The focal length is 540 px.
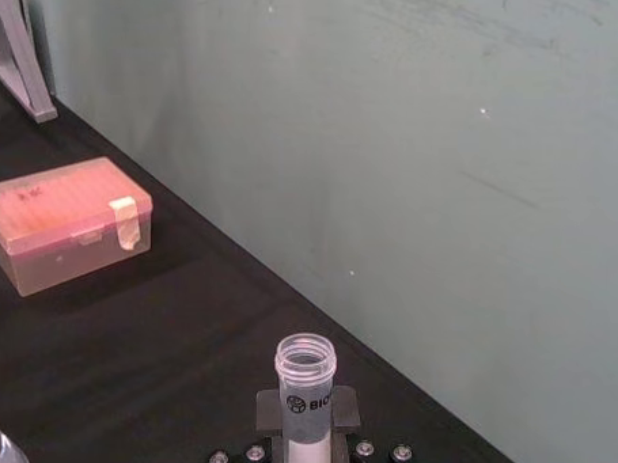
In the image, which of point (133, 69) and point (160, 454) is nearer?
point (160, 454)

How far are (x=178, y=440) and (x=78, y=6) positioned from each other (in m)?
1.258

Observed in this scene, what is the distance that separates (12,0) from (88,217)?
1.042ft

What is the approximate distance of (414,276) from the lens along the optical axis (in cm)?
81.8

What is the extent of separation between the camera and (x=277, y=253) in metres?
1.039

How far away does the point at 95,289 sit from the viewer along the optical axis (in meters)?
0.408

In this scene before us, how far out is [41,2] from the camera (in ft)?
4.594

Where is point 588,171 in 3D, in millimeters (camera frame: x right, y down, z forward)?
(301, -65, 587)

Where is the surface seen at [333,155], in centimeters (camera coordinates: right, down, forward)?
(3.8, -12.0, 84.3)

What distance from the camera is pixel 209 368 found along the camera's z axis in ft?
1.204

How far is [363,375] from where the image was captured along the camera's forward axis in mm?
383

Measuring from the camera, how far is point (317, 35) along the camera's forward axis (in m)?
0.777

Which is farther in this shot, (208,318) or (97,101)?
(97,101)

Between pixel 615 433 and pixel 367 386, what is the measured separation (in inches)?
18.94

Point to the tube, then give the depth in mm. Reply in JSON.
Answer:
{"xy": [307, 414], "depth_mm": 148}

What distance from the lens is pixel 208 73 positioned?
987 mm

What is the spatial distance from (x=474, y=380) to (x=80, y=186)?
636 mm

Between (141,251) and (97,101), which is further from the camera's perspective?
(97,101)
